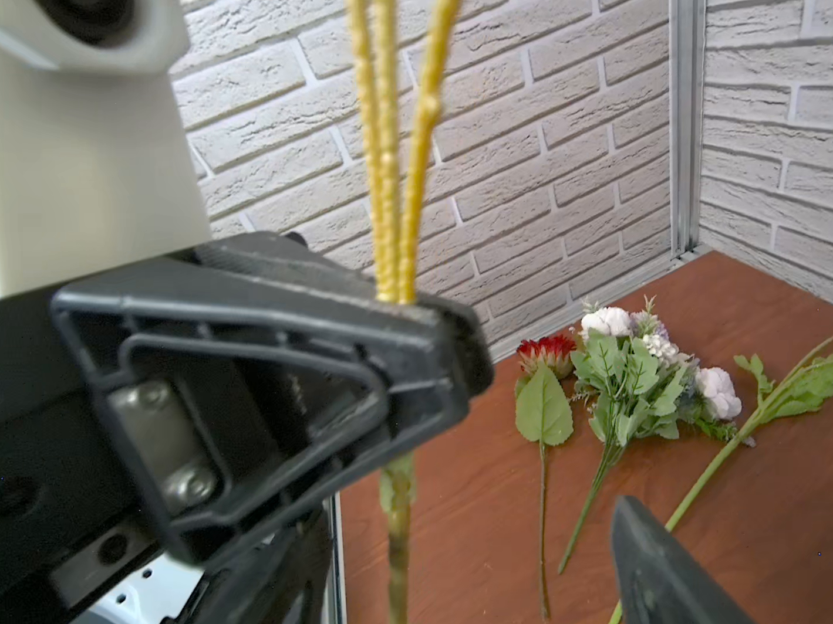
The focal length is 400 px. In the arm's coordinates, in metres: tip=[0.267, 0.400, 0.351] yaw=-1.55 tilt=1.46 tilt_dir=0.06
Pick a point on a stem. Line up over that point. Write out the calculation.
Stem: pixel (545, 609)
Going straight down, the gripper lands at: (464, 519)
Offset right in the image ≈ -0.031 m (measured in the arm's xy plane; from this camera angle, the point appears right of the landing spot)
Offset up in the image ≈ 0.103 m (measured in the arm's xy plane; from this camera angle, the point appears below the landing spot)
Image right, in the arm's axes = (cos(yaw), sin(yaw)) = (cos(-1.55), sin(-1.55)) = (0.021, -1.000)
Image up, in the arm's axes = (-sin(yaw), cos(yaw)) = (1.000, 0.021)
Move = offset right × image right + offset up × image up = -0.031 × (0.021, -1.000) + 0.103 × (1.000, 0.021) = (0.102, 0.033) m
New position = tip + move = (0.267, 0.400) + (0.102, 0.033) = (0.369, 0.433) m
Length of the move = √(0.102² + 0.033²) = 0.107 m
Lined up already (within 0.02 m)? 0.107 ≥ 0.02, so no
